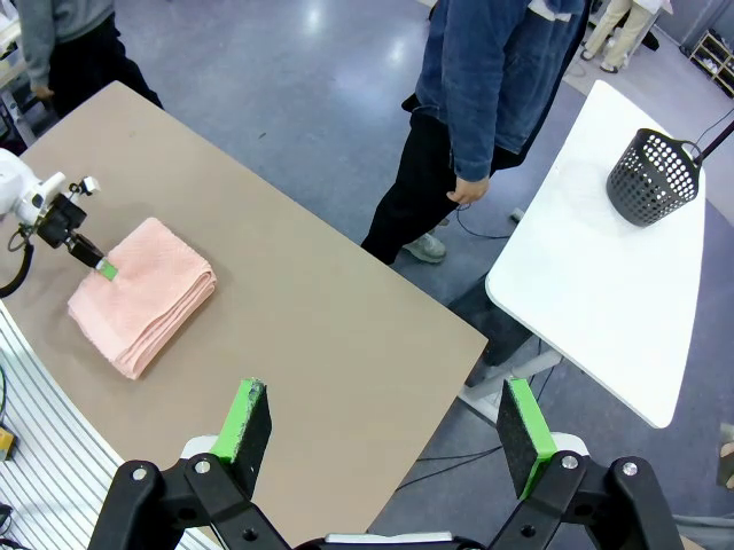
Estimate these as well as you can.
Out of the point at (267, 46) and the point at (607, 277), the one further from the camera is the point at (267, 46).
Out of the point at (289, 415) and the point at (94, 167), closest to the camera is the point at (289, 415).
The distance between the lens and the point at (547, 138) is 2.46 metres.
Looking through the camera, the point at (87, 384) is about 0.62 metres away.
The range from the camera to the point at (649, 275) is 0.96 metres.
